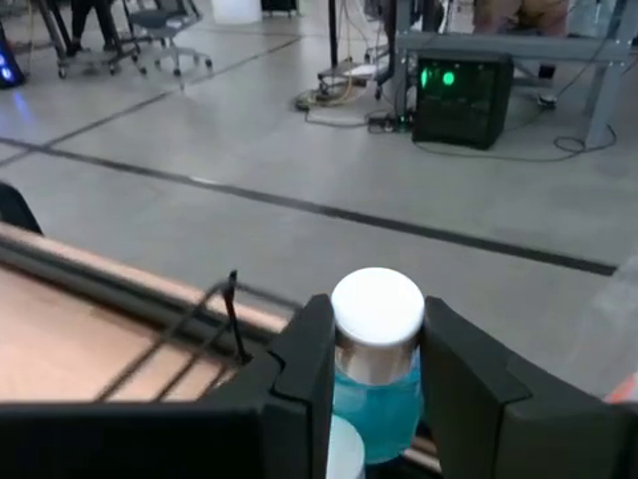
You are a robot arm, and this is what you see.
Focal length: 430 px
1. Is it pixel 206,169 or the white cap located at 378,305 that's farther from the camera?
pixel 206,169
2. i need the depth for pixel 404,48
roughly 2.57 meters
3. Is it pixel 144,52 or pixel 508,176 that's farther from the camera?
pixel 144,52
4. What distance is there between pixel 206,169 and the white cap located at 378,305?
roughly 2.47 meters
